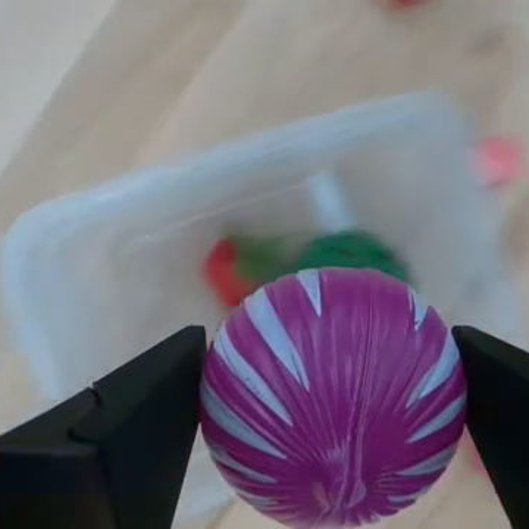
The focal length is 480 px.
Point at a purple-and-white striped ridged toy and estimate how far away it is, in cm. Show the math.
Location: (334, 382)
Edge pixels: (202, 398), (465, 398)
Apparent span = 465 - 202 = 263 px
Real span: about 5.0 cm
Depth = focal length * real span / apparent span = 480 * 5.0 / 263 = 9.1 cm
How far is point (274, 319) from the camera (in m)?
0.089
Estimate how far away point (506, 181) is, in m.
0.274
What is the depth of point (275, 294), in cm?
9.3
